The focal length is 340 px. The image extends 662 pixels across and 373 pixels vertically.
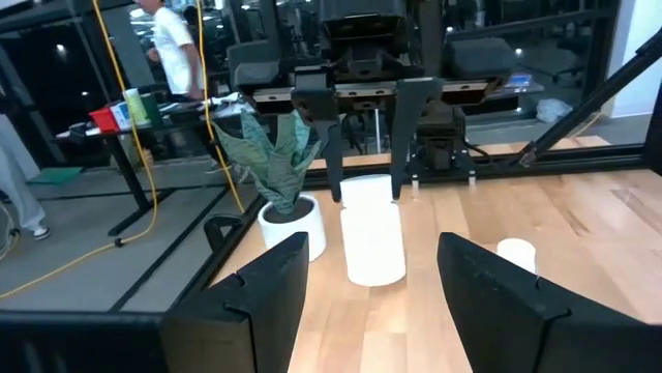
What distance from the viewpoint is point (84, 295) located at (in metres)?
1.811

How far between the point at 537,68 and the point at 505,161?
9.858ft

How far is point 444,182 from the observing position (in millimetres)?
646

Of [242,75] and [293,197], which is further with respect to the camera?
[293,197]

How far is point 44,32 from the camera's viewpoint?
307.0 centimetres

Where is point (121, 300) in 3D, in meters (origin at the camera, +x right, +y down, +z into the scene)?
(-1.102, 0.574, 1.719)

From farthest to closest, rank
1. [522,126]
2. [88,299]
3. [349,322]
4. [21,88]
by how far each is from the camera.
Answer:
[21,88], [522,126], [88,299], [349,322]

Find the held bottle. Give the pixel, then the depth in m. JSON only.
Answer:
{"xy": [371, 244], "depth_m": 0.219}

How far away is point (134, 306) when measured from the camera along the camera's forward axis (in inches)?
65.69

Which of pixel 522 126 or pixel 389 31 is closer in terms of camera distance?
pixel 389 31

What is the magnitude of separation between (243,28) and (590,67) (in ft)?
10.138

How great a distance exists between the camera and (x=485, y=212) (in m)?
0.537

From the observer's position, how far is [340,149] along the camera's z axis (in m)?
0.234

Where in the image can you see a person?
(176, 47)

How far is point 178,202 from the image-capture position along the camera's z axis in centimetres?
270.2

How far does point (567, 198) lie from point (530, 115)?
118.35 inches

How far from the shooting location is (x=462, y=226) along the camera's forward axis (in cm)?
51.6

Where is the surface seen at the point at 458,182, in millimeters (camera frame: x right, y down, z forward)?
(237, -14, 638)

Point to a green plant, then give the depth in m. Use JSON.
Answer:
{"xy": [277, 166], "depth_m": 0.431}

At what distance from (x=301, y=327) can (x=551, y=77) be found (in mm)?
3520
